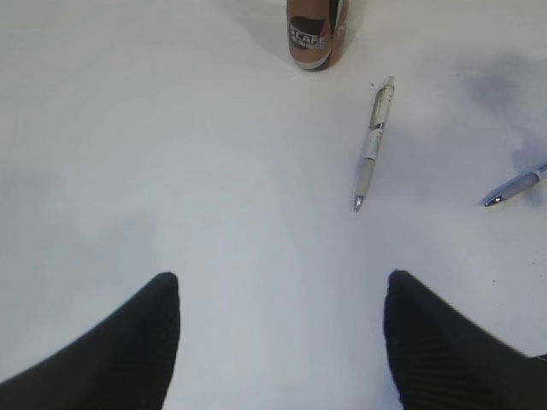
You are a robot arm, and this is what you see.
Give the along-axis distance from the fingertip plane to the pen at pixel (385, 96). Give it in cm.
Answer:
33.4
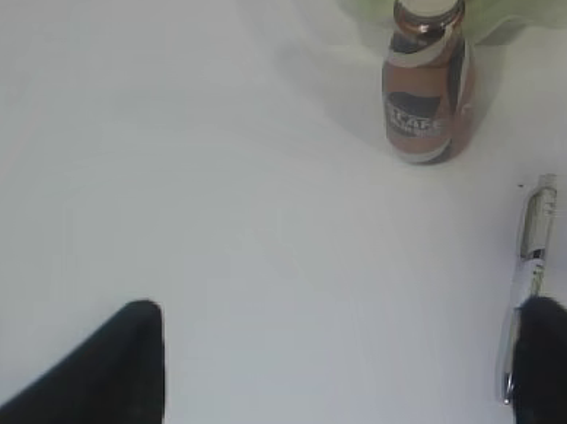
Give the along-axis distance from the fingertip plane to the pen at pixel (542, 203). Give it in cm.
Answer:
31.4
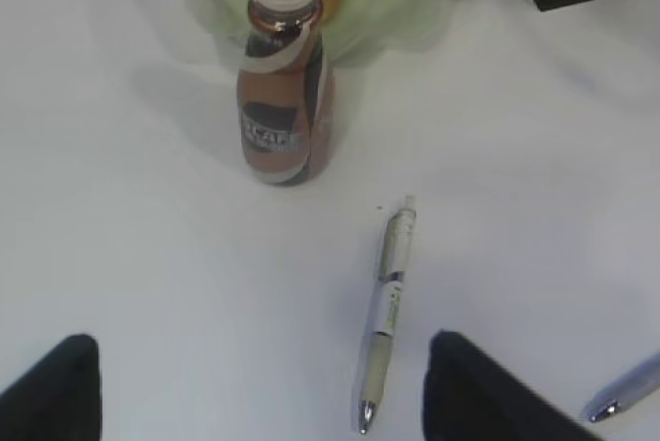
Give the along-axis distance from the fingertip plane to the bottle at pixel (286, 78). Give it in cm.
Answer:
24.4
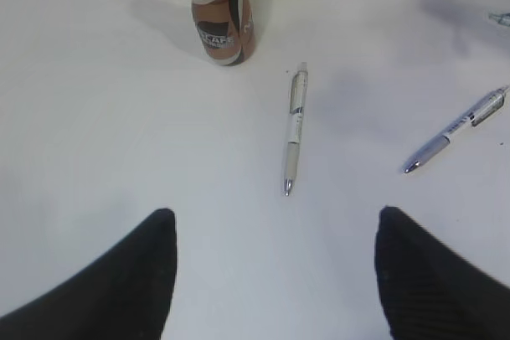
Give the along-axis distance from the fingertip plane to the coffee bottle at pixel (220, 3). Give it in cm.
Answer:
27.8
